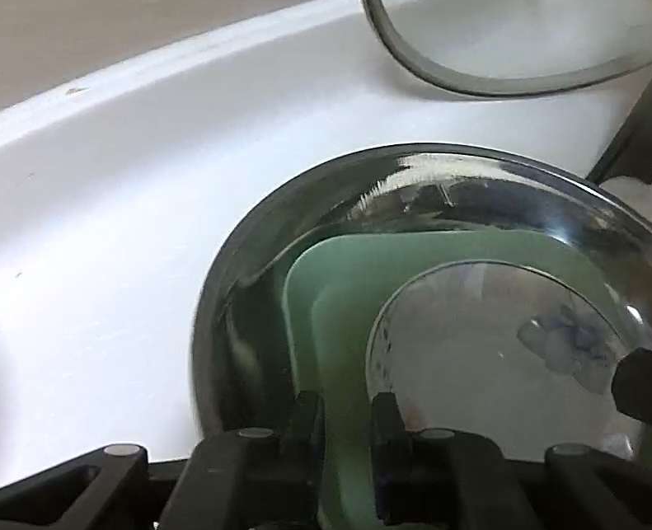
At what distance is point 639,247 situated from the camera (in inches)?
9.18

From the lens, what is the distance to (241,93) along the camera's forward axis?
281 millimetres

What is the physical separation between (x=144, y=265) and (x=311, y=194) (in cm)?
7.4

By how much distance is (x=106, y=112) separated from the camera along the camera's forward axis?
0.232 metres

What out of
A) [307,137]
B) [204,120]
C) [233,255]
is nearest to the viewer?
[233,255]

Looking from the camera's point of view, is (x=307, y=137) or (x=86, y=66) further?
(x=307, y=137)

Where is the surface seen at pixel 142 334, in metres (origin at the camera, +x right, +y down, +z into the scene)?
(-0.069, 0.026, 0.224)

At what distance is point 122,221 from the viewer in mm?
257

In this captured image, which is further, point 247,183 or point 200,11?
point 247,183

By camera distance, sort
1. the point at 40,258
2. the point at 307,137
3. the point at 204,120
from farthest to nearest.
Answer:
the point at 307,137
the point at 204,120
the point at 40,258

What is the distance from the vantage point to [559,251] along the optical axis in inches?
9.38

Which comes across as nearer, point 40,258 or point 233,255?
point 233,255

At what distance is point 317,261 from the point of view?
22.7cm

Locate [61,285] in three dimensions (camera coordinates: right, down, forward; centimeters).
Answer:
(-10.7, 0.8, 23.2)

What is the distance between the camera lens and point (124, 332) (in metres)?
0.223

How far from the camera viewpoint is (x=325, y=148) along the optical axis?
308mm

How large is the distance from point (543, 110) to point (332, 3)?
0.156 metres

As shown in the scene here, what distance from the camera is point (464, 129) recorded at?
33.9 centimetres

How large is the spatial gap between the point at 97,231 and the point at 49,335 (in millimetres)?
55

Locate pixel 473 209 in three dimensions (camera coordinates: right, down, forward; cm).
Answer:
(6.0, -2.2, 24.4)

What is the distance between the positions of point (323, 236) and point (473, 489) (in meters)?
0.157

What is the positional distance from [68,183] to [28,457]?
11.3 centimetres

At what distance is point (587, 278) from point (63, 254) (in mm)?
215
